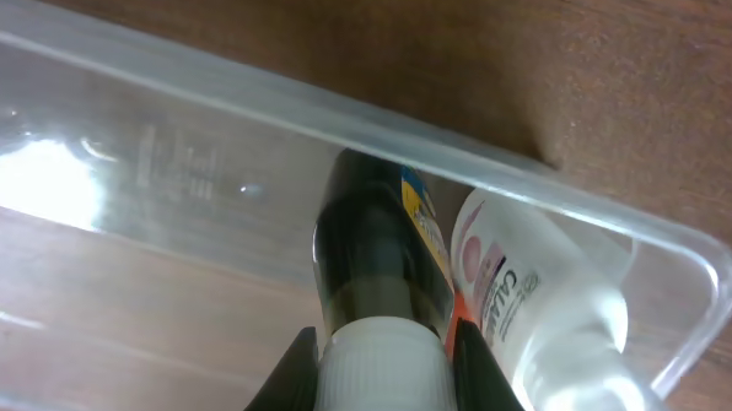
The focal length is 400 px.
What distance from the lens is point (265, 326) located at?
0.25 metres

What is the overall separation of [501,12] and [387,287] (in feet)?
0.48

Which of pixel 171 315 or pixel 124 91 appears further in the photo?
pixel 171 315

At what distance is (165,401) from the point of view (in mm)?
280

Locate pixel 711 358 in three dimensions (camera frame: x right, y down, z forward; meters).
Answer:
(0.213, 0.095, 0.246)

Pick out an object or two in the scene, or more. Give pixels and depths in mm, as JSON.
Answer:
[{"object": "dark bottle", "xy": [369, 249], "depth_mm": 97}, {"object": "white plastic bottle", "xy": [532, 309], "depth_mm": 122}]

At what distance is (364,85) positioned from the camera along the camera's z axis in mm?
189

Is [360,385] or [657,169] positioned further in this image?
[657,169]

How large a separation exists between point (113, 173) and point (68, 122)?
33mm

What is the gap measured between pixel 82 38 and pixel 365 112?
0.14 metres

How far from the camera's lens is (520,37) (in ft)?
0.59

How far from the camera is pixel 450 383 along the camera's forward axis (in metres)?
0.07

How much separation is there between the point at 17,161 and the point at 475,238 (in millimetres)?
240

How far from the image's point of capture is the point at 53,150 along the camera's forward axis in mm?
206

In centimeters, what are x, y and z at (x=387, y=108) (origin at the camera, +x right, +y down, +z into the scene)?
(1.0, -4.7, 19.3)

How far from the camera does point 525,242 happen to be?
0.14 meters

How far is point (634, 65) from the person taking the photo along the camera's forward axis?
0.18 meters

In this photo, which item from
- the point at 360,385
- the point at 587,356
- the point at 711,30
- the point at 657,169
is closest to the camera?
the point at 360,385
